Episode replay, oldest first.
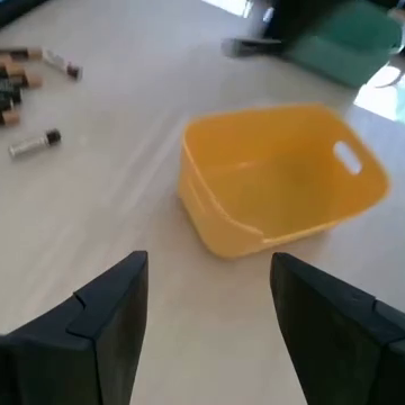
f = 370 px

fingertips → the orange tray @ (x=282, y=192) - 23 cm.
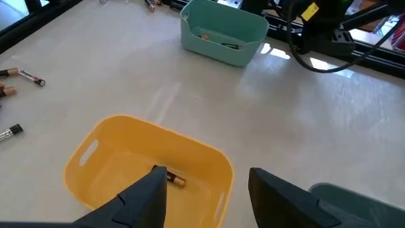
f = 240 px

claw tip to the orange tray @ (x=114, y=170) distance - 20 cm.
